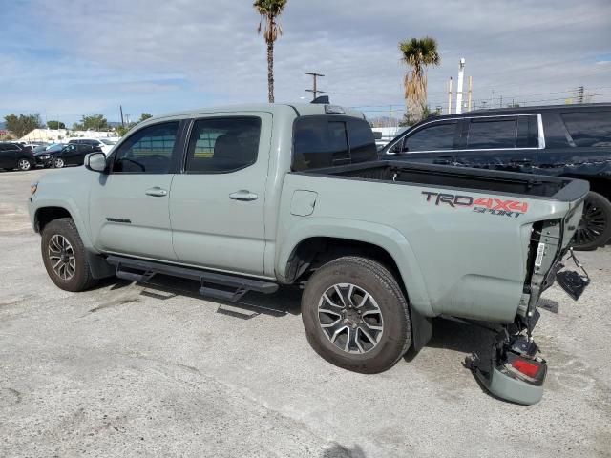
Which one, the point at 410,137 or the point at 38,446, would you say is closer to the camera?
the point at 38,446

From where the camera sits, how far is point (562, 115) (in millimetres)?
6645

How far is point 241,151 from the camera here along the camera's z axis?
402 centimetres

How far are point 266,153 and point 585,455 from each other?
2.76 m

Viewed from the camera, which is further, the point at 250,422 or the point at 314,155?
the point at 314,155

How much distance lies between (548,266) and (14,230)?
9365 mm

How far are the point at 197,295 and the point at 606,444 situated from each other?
3.74 meters

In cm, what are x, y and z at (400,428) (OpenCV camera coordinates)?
(55, 116, 292)

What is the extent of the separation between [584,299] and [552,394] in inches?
85.1

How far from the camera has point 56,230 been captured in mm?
5258

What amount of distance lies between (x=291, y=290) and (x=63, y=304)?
2308mm

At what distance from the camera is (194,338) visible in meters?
4.20

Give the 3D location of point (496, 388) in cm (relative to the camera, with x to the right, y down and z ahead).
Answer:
(118, 99, 310)

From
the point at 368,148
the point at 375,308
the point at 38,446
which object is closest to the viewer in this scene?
the point at 38,446

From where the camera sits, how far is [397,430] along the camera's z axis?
290 cm

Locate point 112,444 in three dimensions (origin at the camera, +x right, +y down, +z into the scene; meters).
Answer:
(-1.07, 1.19, 2.78)

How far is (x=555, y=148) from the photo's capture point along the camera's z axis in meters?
6.62

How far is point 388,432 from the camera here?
2883 millimetres

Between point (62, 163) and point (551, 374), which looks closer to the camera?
point (551, 374)

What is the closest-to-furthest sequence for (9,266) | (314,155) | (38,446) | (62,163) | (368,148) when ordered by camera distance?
1. (38,446)
2. (314,155)
3. (368,148)
4. (9,266)
5. (62,163)

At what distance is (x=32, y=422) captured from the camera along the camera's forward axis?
2.99m

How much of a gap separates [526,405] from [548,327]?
1.45 metres

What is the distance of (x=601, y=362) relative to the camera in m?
3.68
